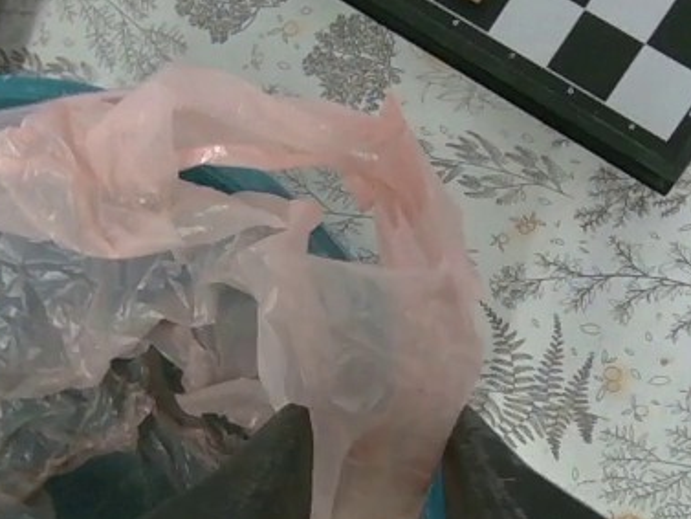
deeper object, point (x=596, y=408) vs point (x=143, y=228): point (x=596, y=408)
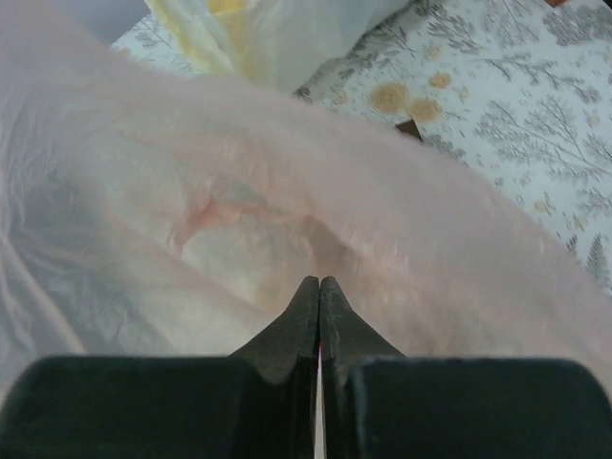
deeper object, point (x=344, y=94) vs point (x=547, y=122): point (x=344, y=94)
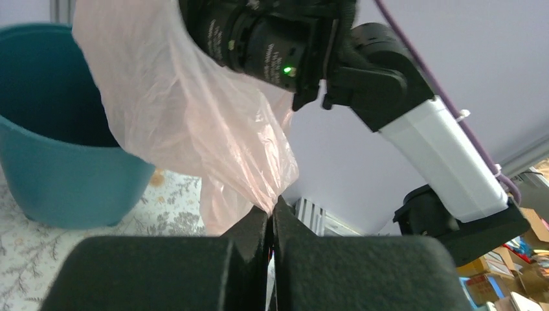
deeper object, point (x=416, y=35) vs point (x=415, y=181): point (x=415, y=181)
